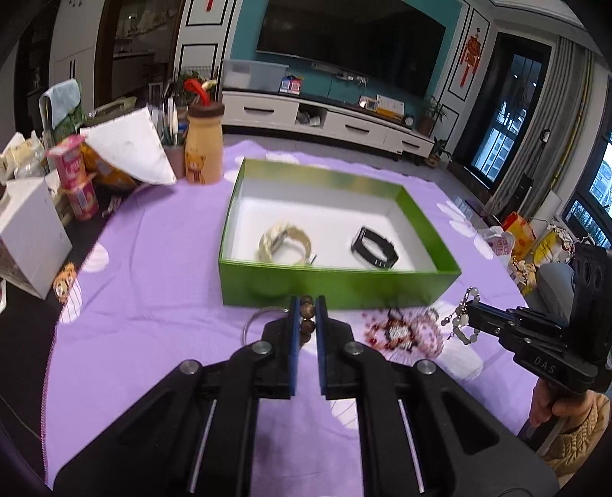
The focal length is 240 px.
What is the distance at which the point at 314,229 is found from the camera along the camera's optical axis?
1.158 feet

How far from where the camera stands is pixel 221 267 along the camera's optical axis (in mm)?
187

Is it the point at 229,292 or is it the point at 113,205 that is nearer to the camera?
the point at 229,292

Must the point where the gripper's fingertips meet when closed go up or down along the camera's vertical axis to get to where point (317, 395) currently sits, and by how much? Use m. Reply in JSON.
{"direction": "down", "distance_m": 0.107}

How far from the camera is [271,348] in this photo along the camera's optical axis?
0.260ft

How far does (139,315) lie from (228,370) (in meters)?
0.20

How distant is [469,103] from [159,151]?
3.11 metres

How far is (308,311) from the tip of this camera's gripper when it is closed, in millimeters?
16

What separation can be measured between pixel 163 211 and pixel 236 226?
0.397 feet

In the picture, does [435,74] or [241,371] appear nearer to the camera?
[241,371]

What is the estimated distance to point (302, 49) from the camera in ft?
4.80

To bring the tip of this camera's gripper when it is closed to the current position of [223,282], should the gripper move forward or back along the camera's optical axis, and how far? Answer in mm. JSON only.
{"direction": "forward", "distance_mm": 70}

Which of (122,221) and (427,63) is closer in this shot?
(122,221)

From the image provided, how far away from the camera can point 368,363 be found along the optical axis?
70 mm

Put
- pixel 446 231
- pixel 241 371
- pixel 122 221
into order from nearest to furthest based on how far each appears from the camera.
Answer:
pixel 241 371 < pixel 122 221 < pixel 446 231

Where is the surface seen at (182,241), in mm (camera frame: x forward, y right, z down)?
(277, -161, -2)

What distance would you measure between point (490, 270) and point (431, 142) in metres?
2.14

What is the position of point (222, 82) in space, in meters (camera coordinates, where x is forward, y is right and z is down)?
(1.364, -0.622, -1.190)

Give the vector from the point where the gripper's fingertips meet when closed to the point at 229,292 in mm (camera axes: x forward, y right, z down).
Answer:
(82, -73, 13)

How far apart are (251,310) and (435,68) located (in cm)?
271.5

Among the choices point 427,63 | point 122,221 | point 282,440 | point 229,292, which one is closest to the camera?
point 282,440

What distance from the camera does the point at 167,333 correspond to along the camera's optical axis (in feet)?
0.62

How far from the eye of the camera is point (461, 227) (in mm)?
503

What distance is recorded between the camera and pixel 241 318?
0.23 meters

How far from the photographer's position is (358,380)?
2.62 inches

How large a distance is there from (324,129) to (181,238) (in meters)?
1.80

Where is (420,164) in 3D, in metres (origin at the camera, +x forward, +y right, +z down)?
(2.346, 1.308, -0.887)
